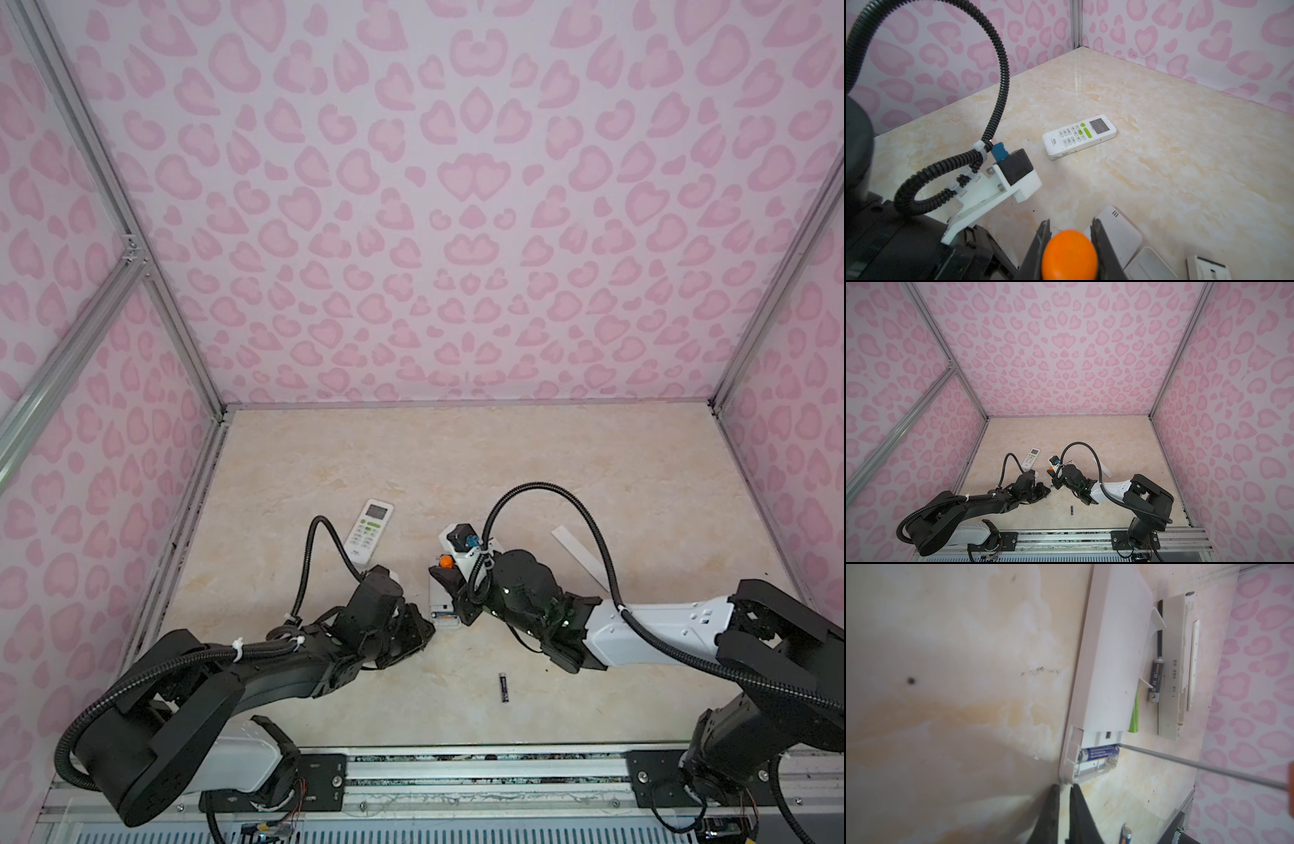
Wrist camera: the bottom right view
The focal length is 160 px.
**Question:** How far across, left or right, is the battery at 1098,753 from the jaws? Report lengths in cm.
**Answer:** Right by 2.3 cm.

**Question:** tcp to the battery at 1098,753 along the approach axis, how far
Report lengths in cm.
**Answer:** ~1.5 cm.

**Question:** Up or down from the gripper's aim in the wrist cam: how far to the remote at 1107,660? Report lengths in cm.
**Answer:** Up by 6.8 cm.

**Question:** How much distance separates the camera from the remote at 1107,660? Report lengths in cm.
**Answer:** ~8.7 cm.

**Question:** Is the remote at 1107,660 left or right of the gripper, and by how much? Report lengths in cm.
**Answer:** Right by 2.6 cm.

